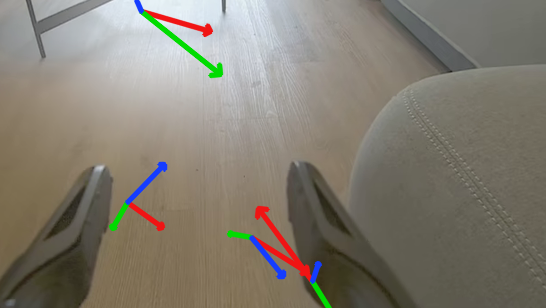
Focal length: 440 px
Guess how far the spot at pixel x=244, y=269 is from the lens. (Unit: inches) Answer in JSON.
{"estimate_in": 28.1}

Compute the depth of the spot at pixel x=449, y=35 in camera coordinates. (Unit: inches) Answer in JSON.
{"estimate_in": 44.0}

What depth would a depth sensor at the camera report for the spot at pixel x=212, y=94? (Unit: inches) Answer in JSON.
{"estimate_in": 44.5}

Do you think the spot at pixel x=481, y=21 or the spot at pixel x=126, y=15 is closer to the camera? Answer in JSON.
{"estimate": "spot at pixel x=481, y=21"}

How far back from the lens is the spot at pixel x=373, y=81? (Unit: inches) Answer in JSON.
{"estimate_in": 46.7}

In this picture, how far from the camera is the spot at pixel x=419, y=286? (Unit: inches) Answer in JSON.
{"estimate_in": 15.7}

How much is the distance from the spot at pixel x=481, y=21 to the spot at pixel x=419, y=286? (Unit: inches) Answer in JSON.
{"estimate_in": 31.0}

